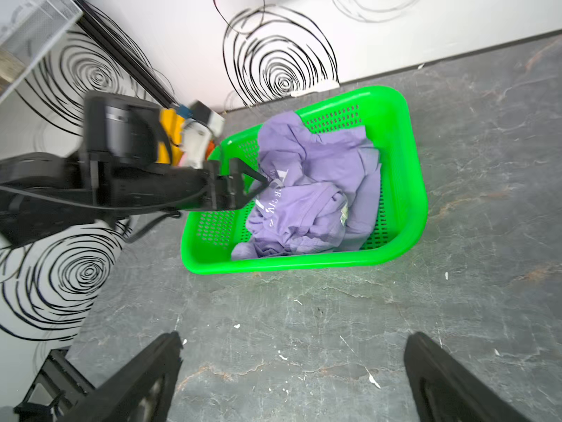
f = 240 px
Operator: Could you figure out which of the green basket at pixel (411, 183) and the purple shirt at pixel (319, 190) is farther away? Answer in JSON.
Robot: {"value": "purple shirt"}
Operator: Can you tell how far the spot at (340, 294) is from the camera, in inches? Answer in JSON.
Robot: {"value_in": 13.4}
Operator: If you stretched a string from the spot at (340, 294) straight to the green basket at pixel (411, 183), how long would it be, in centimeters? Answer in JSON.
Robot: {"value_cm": 17.4}
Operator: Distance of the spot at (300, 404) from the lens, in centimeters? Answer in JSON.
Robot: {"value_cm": 30.4}
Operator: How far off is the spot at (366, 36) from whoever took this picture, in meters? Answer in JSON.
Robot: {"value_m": 0.482}
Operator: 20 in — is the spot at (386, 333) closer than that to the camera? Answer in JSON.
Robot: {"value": true}
